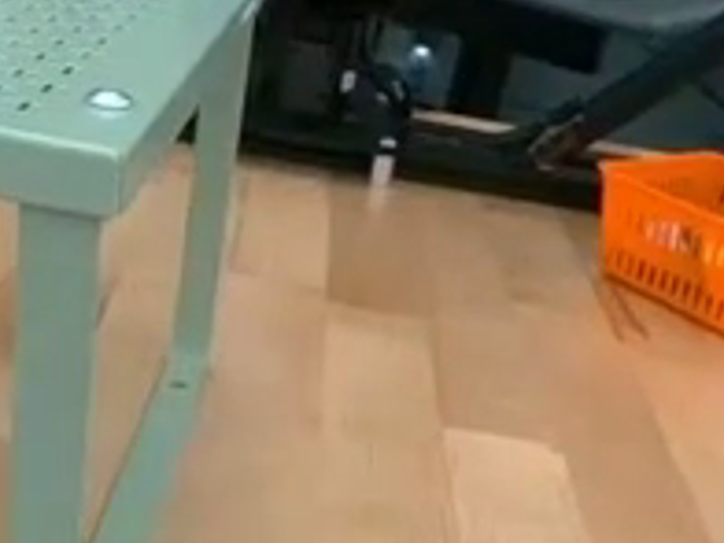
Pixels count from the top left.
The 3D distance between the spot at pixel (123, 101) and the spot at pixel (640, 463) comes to 0.354 meters.
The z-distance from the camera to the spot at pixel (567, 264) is 0.765 meters.
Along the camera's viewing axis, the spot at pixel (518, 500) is 0.492 meters out.
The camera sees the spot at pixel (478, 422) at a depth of 0.547 meters.
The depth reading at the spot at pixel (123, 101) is 0.261 meters.
